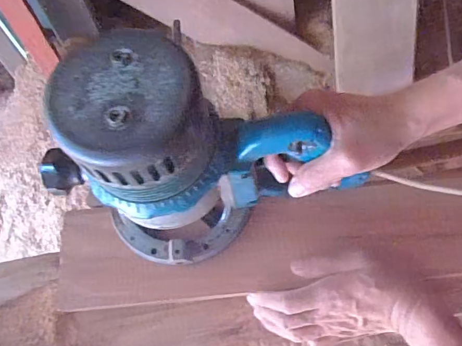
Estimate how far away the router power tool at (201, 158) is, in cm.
35.0
